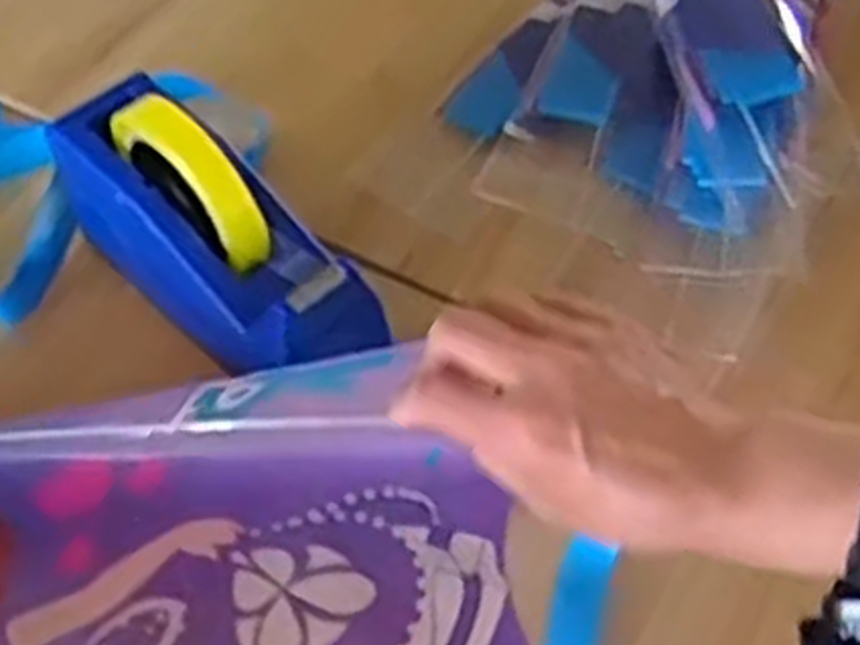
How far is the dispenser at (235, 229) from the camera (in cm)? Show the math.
Edges: (87, 101), (320, 362)
Physical size ≈ 18.6 cm
Size in the image = sqrt((320 - 87)^2 + (362 - 101)^2) = 350 px
Focal length ≈ 1330 px
Distance = focal length * physical size / size in the image = 1330 * 18.6 / 350 = 70.7 cm
